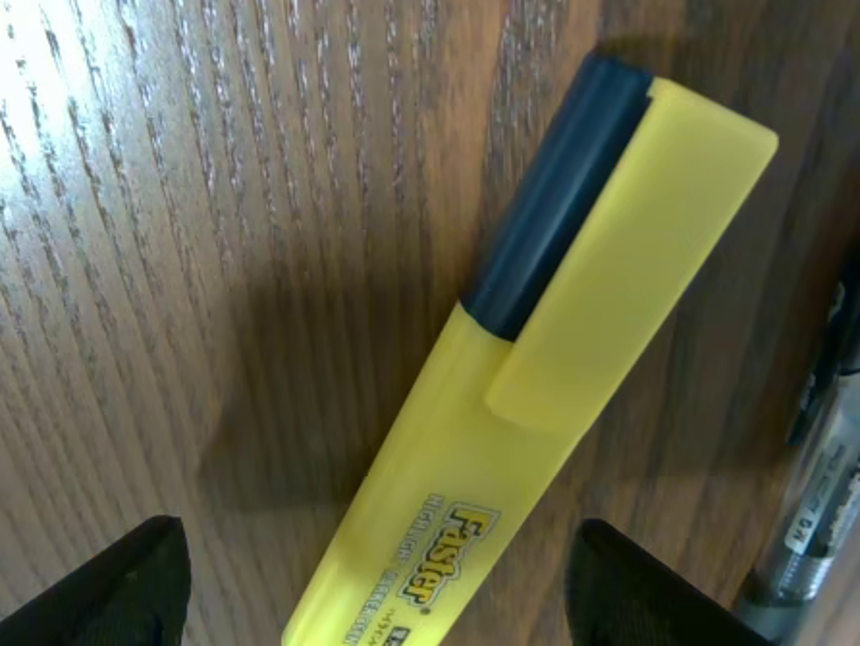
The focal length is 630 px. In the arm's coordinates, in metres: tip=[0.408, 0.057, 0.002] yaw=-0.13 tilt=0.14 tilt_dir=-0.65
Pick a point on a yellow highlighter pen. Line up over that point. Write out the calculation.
Yellow highlighter pen: pixel (648, 164)
Going straight down, the gripper lands at: (367, 552)
Offset right in the image ≈ 0.030 m
Offset up in the image ≈ 0.059 m
Image right, in the arm's axes = (cos(yaw), sin(yaw)) = (cos(-0.13), sin(-0.13)) = (0.992, -0.130)
Image up, in the arm's axes = (-sin(yaw), cos(yaw)) = (0.130, 0.992)
Move = offset right × image right + offset up × image up = 0.030 × (0.992, -0.130) + 0.059 × (0.130, 0.992) = (0.037, 0.055) m
Target = tip + move = (0.408, 0.057) + (0.037, 0.055) = (0.445, 0.112) m
Distance to move = √(0.037² + 0.055²) = 0.066 m
Lined up to begin with (within 0.02 m)? 0.066 ≥ 0.02, so no
